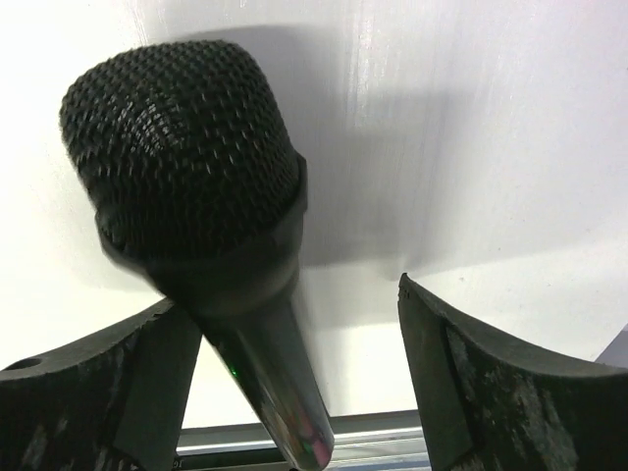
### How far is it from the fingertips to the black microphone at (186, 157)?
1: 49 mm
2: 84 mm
2

